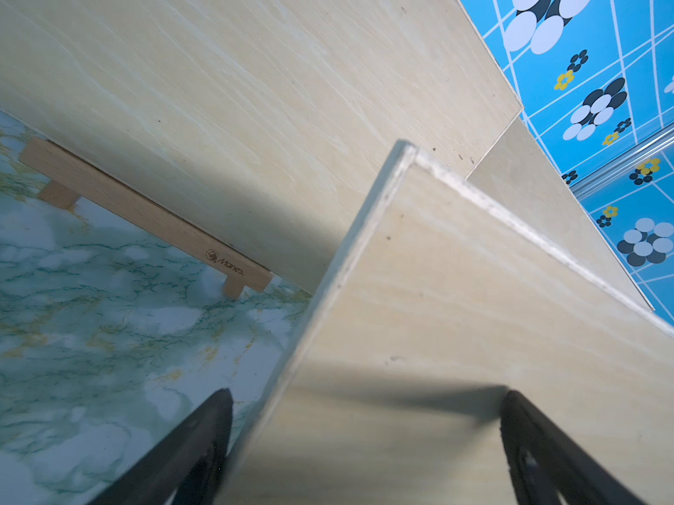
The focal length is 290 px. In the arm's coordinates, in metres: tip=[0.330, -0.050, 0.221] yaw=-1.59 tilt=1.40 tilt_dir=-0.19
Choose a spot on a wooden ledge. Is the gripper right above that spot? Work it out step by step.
Wooden ledge: pixel (144, 214)
Where the gripper would land: (361, 406)
Gap right in the picture ≈ -0.102 m
Gap up in the picture ≈ 0.159 m
Picture right, in the arm's axes = (cos(yaw), sin(yaw)) = (cos(-1.59), sin(-1.59)) = (-0.019, -1.000)
Picture up, in the arm's axes = (-sin(yaw), cos(yaw)) = (1.000, -0.019)
Move = gap right * picture right + gap up * picture up = -0.102 * (-0.019, -1.000) + 0.159 * (1.000, -0.019) = (0.161, 0.099) m
New position = tip + move = (0.330, -0.050) + (0.161, 0.099) = (0.491, 0.049) m
Distance to move = sqrt(0.161^2 + 0.099^2) = 0.189 m
Lined up (within 0.02 m)? 0.189 >= 0.02, so no
